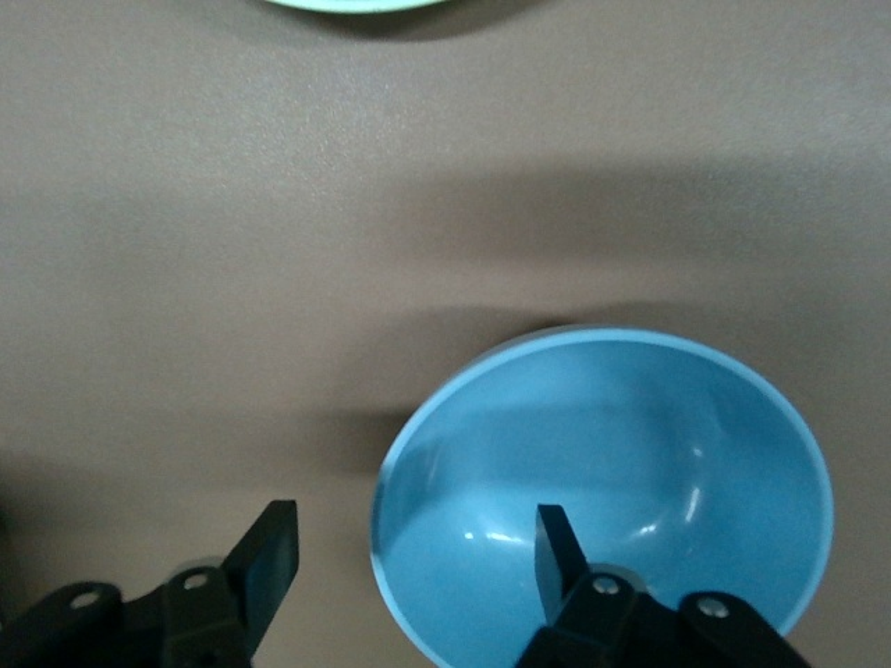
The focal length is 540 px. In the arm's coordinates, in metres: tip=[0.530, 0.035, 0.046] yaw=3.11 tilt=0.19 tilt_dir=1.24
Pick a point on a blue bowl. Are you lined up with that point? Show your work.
Blue bowl: at (627, 486)
Spot straight below the gripper: (424, 499)
Gap right in the image: about 0.075 m
Gap up in the image: about -0.006 m, after correcting for the viewing angle (in raw pixels, the point is above the landing spot)
Image right, in the arm's axes = (cos(yaw), sin(yaw)) = (cos(3.11), sin(3.11)) = (-1.000, 0.032)
Image up, in the arm's axes = (-sin(yaw), cos(yaw)) = (-0.032, -1.000)
Move = gap right * image right + gap up * image up = 0.075 * (-1.000, 0.032) + (-0.006) * (-0.032, -1.000) = (-0.075, 0.008) m
Goal = tip + move = (0.530, 0.035) + (-0.075, 0.008) = (0.455, 0.043) m
Distance to move = sqrt((-0.075)^2 + 0.008^2) = 0.075 m
Lined up (within 0.02 m)? 0.075 >= 0.02, so no
